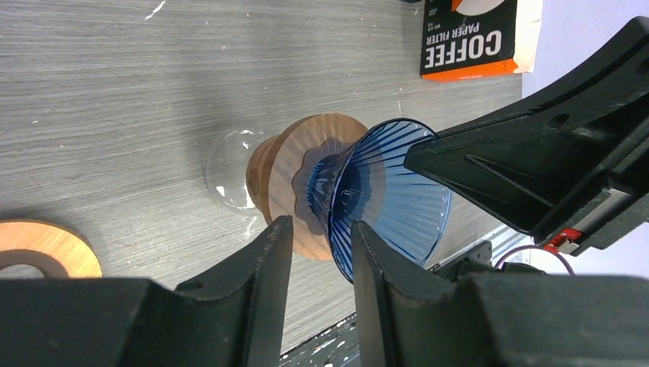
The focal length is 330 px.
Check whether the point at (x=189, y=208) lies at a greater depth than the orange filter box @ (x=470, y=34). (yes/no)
No
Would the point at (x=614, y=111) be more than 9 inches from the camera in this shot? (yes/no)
No
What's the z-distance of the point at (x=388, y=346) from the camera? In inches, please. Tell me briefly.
The depth of the point at (x=388, y=346) is 2.5 inches.
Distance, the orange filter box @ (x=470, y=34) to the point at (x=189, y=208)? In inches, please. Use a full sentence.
Measured point to point, the orange filter box @ (x=470, y=34) and the point at (x=189, y=208) are 15.5 inches apart.
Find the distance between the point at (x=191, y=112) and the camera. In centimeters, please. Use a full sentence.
The camera sees the point at (x=191, y=112) at a depth of 30.1 centimeters.
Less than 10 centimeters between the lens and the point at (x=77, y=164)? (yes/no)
No
